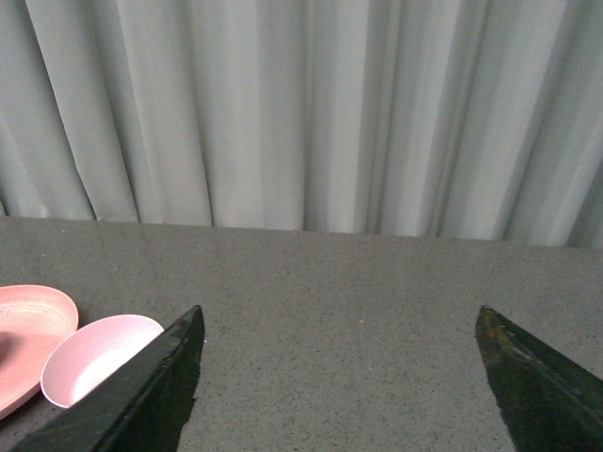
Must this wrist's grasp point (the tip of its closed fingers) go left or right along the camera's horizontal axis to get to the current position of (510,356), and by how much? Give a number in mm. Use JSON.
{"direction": "right", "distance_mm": 39}

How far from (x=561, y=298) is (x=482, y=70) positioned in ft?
1.22

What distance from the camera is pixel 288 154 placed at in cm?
64.2

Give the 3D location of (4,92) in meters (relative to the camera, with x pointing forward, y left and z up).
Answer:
(0.594, 0.476, 0.220)

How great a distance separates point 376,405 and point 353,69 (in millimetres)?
466

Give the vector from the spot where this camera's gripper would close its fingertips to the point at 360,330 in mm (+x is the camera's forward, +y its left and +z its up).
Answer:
(384, -68, -107)

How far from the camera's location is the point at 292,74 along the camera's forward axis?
22.76 inches

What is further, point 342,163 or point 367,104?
point 342,163

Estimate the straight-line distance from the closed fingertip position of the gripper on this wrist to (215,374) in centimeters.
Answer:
37.3

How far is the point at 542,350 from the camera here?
79 mm

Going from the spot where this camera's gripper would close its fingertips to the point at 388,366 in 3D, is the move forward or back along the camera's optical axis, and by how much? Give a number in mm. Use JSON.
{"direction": "forward", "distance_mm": 336}

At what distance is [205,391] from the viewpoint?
16.13 inches

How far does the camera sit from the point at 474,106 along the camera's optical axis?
24.58 inches

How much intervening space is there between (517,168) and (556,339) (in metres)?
0.30

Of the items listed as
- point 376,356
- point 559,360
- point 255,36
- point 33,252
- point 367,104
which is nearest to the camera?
point 559,360

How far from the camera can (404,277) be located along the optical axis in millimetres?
583

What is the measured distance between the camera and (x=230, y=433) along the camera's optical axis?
0.37 metres

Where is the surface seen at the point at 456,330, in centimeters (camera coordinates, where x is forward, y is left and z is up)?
(48.6, -20.1, -13.1)

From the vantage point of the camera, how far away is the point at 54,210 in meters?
0.72

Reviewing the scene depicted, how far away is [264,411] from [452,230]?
522 mm

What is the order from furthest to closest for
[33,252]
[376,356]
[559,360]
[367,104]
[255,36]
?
[33,252] → [367,104] → [255,36] → [376,356] → [559,360]

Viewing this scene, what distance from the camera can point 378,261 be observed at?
2.034 ft

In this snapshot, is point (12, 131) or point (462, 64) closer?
point (462, 64)

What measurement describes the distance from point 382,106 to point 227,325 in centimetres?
42.4

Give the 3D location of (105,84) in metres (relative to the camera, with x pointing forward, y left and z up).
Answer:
(0.609, 0.321, 0.240)

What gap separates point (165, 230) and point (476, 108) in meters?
0.59
